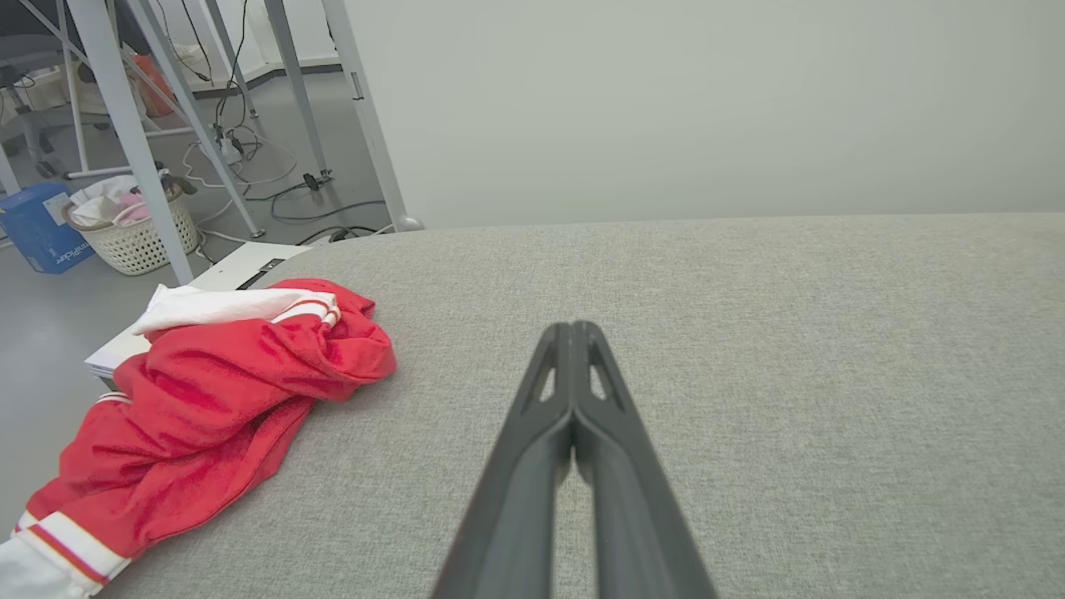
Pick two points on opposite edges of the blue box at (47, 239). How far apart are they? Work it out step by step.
Actual size ≈ 21.1 cm
Edges: (25, 190), (62, 271)
Size in pixels = √((62 - 25)² + (271 - 190)²) = 89 px
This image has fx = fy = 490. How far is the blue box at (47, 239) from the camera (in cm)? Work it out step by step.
Depth = focal length · actual size / size in pixels = 490 · 21.1 / 89 = 116.2 cm
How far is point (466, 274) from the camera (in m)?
0.40
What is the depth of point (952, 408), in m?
0.25
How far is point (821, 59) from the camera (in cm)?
53.9
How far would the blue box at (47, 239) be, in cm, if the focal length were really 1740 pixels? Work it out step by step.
Depth = focal length · actual size / size in pixels = 1740 · 21.1 / 89 = 412.5 cm
